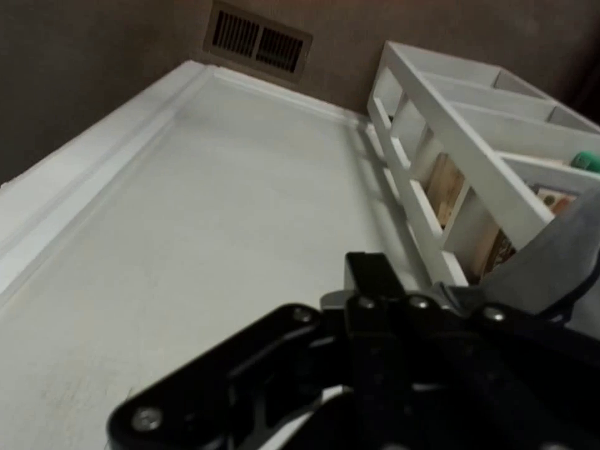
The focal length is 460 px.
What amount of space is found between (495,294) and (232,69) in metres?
1.088

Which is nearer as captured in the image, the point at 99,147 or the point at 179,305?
the point at 179,305

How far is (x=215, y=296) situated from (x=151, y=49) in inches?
41.42

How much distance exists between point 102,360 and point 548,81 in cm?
140.0

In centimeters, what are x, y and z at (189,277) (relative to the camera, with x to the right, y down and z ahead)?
(-11.7, 5.5, 48.1)

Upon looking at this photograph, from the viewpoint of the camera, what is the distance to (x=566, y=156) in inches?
31.76

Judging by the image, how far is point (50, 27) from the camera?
4.133 feet

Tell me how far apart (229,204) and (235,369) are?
22.22 inches

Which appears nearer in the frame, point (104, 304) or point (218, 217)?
point (104, 304)

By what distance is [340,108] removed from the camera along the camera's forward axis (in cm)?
136.3

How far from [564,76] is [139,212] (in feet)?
4.209

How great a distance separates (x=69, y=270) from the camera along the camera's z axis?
16.80 inches

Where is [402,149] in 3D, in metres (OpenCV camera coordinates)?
(0.227, -0.168, 1.025)

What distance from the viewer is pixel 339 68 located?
1315 millimetres

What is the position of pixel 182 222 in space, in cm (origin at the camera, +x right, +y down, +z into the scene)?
(-14.7, -0.4, 56.8)

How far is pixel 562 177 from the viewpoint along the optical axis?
22.68 inches

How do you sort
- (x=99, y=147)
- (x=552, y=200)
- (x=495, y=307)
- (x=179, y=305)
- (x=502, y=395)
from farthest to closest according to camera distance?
(x=99, y=147) > (x=552, y=200) > (x=179, y=305) > (x=495, y=307) > (x=502, y=395)

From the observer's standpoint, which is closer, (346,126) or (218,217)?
(218,217)

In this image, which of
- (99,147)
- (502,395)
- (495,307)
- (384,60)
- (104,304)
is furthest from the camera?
(384,60)

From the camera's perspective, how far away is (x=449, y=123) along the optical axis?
702 mm

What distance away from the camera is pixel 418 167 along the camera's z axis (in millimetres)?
837

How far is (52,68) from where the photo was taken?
1.312 m

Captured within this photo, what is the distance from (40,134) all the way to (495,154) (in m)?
1.357
